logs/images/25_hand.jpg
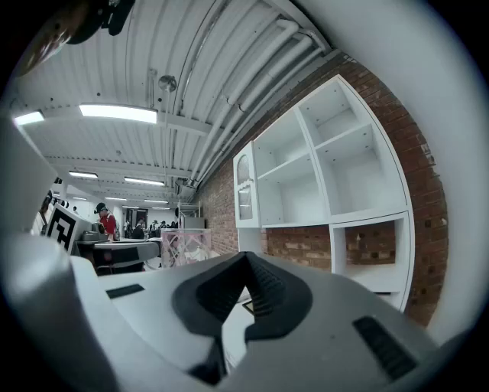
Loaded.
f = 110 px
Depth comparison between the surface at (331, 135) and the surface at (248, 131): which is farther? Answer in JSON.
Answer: {"answer": "surface at (248, 131)"}
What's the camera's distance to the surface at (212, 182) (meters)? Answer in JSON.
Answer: {"answer_m": 2.74}
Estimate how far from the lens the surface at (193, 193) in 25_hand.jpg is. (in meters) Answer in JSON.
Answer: {"answer_m": 4.03}
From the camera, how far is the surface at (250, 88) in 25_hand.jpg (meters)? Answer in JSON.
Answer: {"answer_m": 0.97}
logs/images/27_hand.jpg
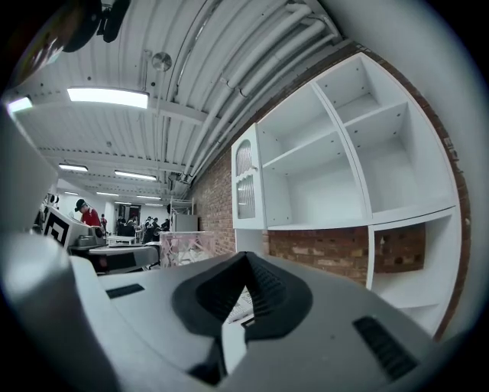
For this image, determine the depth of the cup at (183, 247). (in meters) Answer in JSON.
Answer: {"answer_m": 0.17}
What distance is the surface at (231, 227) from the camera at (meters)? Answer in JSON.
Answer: {"answer_m": 1.46}
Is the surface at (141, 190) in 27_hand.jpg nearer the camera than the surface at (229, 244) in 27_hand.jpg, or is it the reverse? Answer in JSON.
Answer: {"answer": "surface at (229, 244) in 27_hand.jpg"}
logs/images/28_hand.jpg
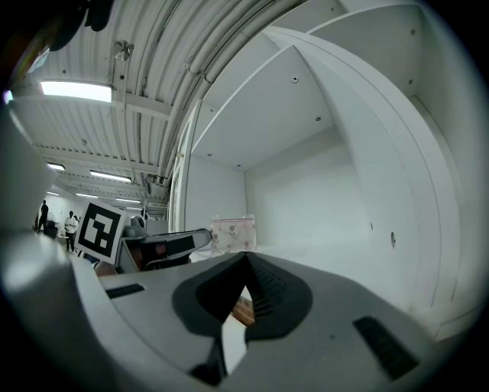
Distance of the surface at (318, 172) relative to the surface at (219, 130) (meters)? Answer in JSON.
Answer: {"answer_m": 0.29}
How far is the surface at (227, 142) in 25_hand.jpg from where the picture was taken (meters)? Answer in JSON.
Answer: {"answer_m": 1.74}
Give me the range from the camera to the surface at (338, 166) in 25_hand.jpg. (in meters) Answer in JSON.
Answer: {"answer_m": 0.54}
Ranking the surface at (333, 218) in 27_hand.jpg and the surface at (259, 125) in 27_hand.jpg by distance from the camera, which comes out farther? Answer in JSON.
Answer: {"answer": "surface at (259, 125) in 27_hand.jpg"}
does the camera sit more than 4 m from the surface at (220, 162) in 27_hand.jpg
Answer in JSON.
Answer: {"answer": false}
